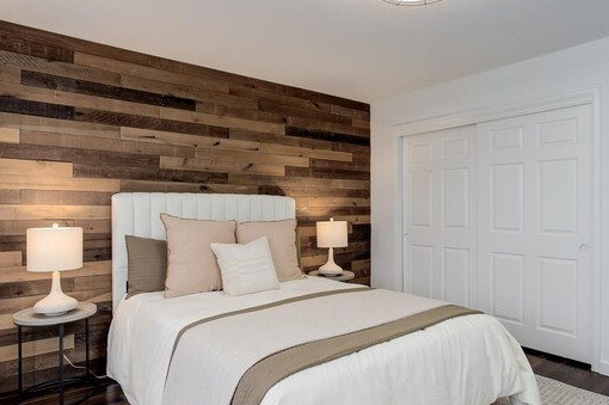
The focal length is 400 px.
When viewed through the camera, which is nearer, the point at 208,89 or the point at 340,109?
the point at 208,89

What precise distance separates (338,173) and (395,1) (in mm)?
2554

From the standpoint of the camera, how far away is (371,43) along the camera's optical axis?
3.02 meters

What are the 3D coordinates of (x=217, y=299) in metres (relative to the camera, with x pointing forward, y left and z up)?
(2.53, 0.55, -0.61)

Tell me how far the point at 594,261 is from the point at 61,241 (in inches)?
145

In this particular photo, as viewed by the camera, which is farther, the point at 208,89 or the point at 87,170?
the point at 208,89

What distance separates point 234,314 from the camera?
2149 millimetres

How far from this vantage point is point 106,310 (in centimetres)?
301

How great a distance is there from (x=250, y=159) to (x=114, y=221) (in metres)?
1.35

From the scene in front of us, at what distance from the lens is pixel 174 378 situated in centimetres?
186

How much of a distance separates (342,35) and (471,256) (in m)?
2.41

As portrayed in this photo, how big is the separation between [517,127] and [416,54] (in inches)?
44.5

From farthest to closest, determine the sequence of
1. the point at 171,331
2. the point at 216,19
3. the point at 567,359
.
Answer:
the point at 567,359 → the point at 216,19 → the point at 171,331

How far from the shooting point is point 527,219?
135 inches

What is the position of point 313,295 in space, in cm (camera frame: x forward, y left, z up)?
(258, -6, -60)

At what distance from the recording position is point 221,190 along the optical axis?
11.9ft

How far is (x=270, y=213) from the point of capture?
3.73 meters

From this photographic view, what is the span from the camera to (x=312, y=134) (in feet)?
14.0

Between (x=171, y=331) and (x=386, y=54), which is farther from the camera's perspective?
(x=386, y=54)

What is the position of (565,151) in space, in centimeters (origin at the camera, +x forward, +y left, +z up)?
(318, -210, 41)

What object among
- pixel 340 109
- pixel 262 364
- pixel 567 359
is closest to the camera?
pixel 262 364

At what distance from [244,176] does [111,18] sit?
1.62 metres

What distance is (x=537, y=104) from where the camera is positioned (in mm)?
3308
